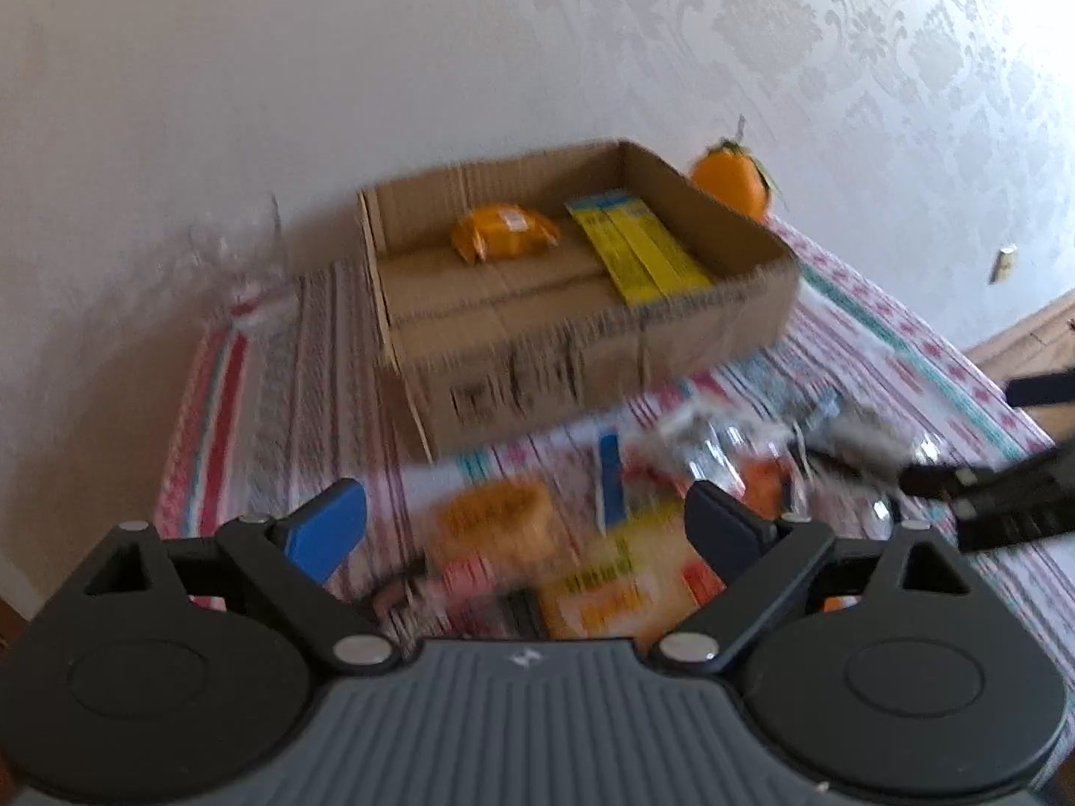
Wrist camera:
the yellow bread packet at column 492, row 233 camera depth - 43 centimetres.
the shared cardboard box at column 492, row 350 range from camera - 26 centimetres.
